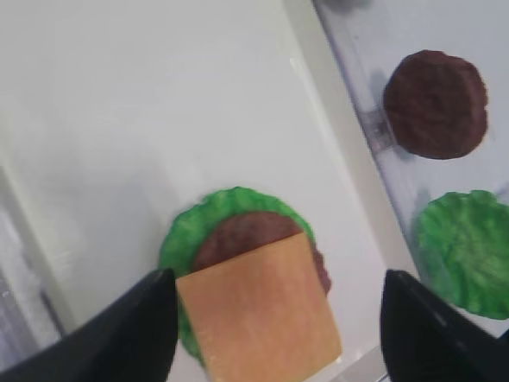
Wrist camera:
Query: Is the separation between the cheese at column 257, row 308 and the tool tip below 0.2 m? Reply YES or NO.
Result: YES
